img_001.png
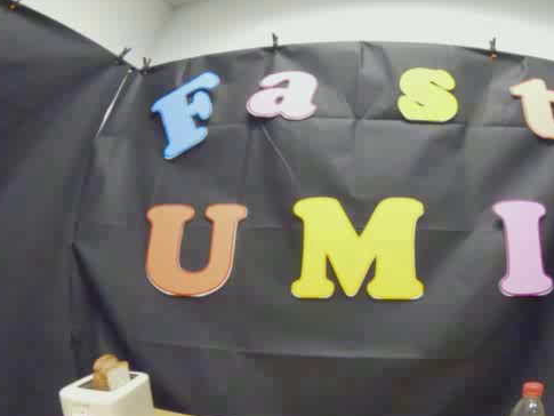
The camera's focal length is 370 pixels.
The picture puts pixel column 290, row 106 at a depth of 45.5 inches.
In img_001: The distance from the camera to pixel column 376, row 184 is 39.9 inches.
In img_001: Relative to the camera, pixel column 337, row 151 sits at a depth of 42.1 inches.
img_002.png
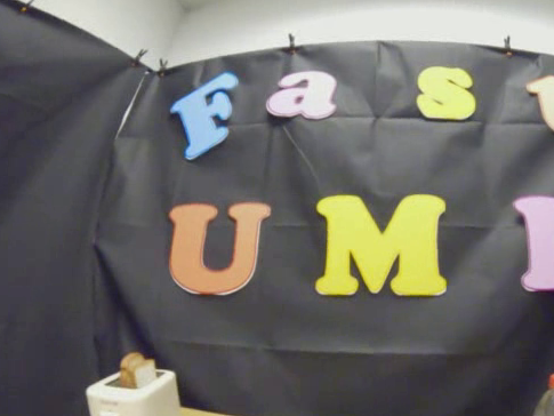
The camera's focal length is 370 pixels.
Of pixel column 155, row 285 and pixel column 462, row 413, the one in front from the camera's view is pixel column 462, row 413.
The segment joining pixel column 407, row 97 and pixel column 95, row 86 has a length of 41.9 inches.
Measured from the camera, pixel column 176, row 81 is 53.2 inches away.
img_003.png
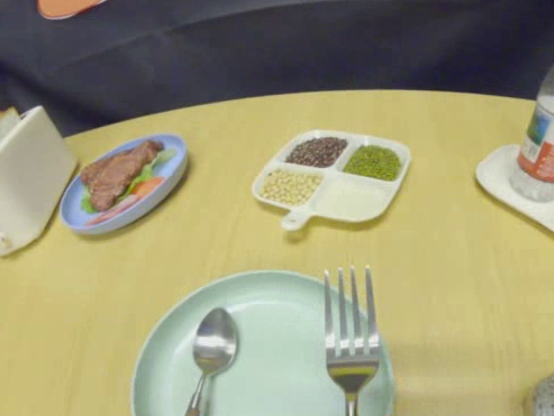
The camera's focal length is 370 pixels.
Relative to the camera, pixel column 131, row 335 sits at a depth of 12.4 inches.
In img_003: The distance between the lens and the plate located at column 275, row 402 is 9.2 inches.
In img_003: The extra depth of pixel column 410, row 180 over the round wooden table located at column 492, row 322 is 6.5 inches.
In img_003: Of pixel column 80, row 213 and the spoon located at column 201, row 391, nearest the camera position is the spoon located at column 201, row 391.
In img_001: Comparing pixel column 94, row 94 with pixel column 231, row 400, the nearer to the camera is pixel column 231, row 400.
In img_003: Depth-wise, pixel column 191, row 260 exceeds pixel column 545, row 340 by 6.1 inches.
